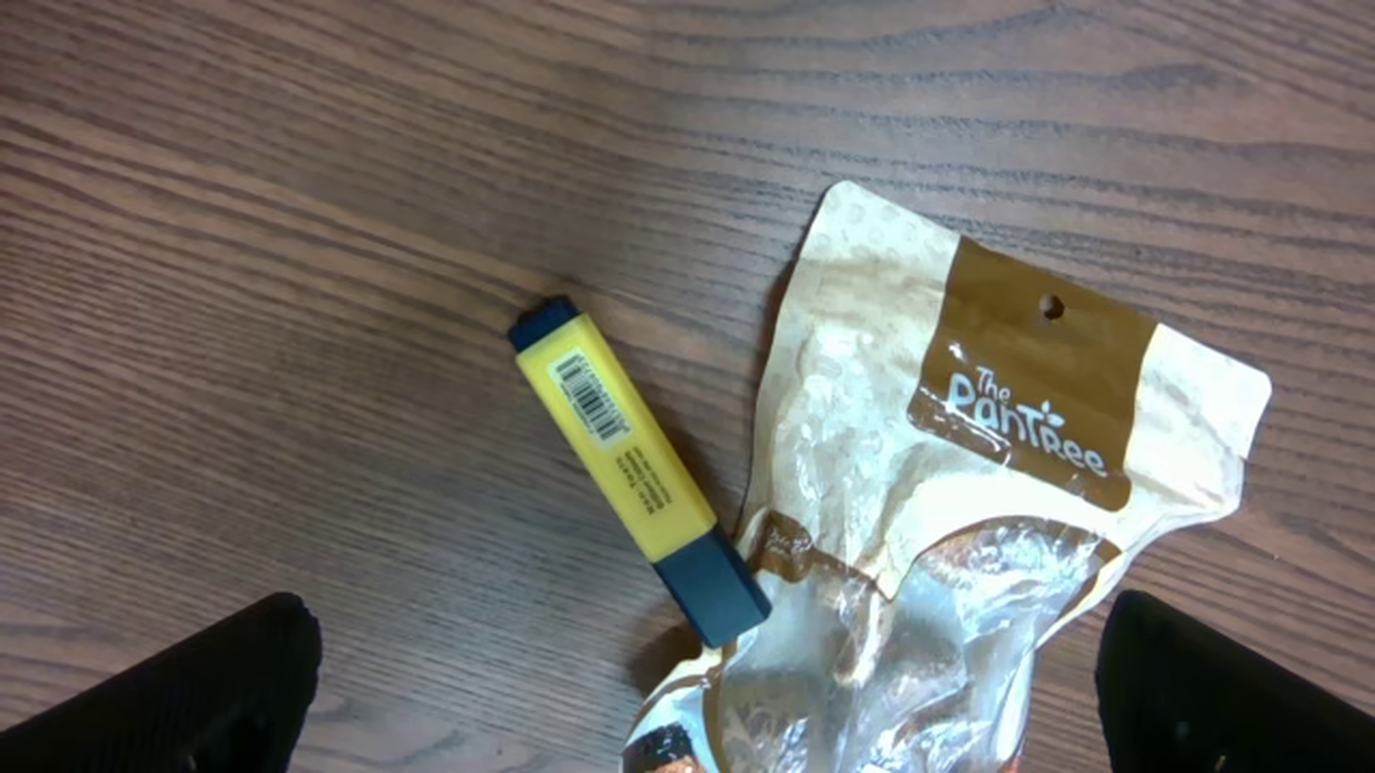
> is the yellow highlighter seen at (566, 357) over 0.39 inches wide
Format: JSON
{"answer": true}
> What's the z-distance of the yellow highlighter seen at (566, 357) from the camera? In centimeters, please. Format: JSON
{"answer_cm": 20.3}
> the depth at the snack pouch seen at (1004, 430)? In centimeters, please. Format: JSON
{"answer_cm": 19.6}
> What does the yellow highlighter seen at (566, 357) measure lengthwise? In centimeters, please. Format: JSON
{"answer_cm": 11.6}
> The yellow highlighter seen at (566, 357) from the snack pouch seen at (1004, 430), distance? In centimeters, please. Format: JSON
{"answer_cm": 12.7}
